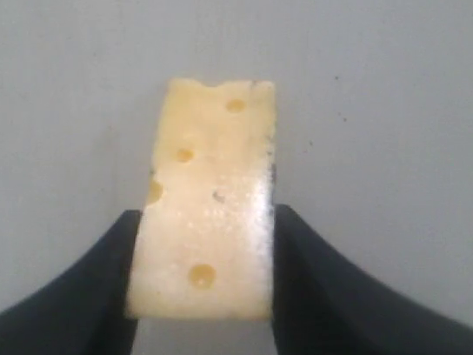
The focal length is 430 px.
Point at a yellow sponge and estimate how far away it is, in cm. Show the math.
Position in the image: (208, 205)
Opposite edges: (147, 198), (271, 200)
Size in the image = sqrt((271 - 147)^2 + (200 - 198)^2) = 124 px
Real size ≈ 3.2 cm
Depth = focal length * real size / size in the image = 430 * 3.2 / 124 = 11.1 cm
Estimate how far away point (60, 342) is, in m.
0.065
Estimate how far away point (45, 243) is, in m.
0.142
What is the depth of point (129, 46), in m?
0.140
